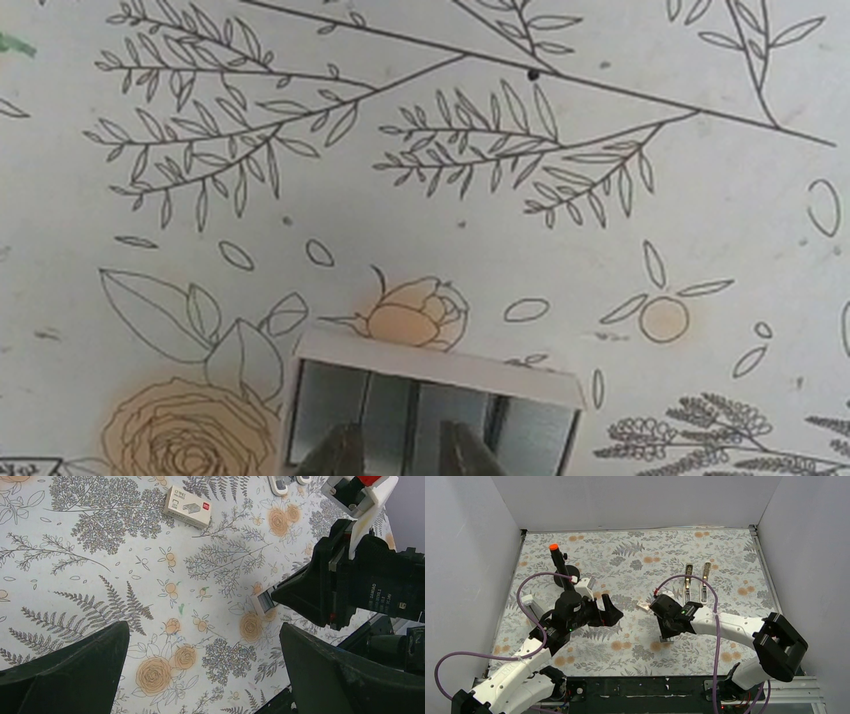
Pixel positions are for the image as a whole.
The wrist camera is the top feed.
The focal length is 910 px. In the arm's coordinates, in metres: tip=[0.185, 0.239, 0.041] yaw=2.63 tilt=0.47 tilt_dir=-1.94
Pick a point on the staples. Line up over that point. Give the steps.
Staples: pixel (409, 401)
Spot straight below the gripper: (409, 388)
Gap right in the picture ≈ 0.001 m
Gap up in the picture ≈ -0.003 m
Picture right, in the arm's axes = (cos(yaw), sin(yaw)) = (cos(2.63), sin(2.63)) = (-0.872, 0.490)
Picture up, in the arm's axes = (-sin(yaw), cos(yaw)) = (-0.490, -0.872)
Move = gap right × picture right + gap up × picture up = 0.001 × (-0.872, 0.490) + (-0.003) × (-0.490, -0.872) = (0.001, 0.003) m
New position = tip + move = (0.185, 0.239) + (0.001, 0.003) = (0.186, 0.242) m
Distance to move = √(0.001² + 0.003²) = 0.003 m
Lined up before moving (within 0.02 m)? 0.003 < 0.02, so yes
